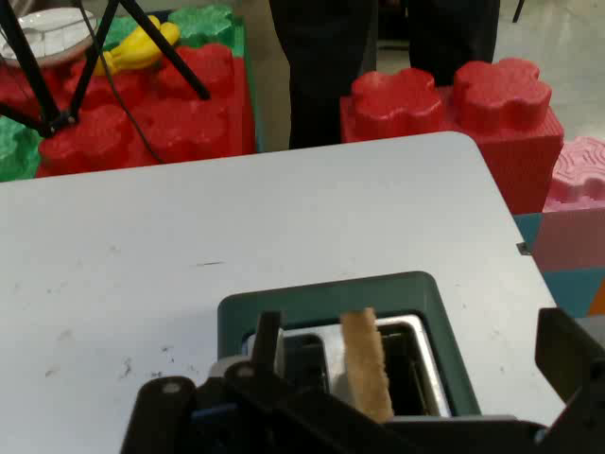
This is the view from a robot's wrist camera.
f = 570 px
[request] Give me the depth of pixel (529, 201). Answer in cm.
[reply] 91.2 cm or so.
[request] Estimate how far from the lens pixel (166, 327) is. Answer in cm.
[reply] Its depth is about 52.6 cm.
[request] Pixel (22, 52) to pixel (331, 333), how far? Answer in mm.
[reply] 693 mm
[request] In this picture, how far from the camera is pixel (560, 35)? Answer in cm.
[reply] That's 219.2 cm.
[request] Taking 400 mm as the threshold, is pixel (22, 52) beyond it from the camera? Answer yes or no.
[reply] yes
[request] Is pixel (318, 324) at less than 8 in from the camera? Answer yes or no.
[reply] no
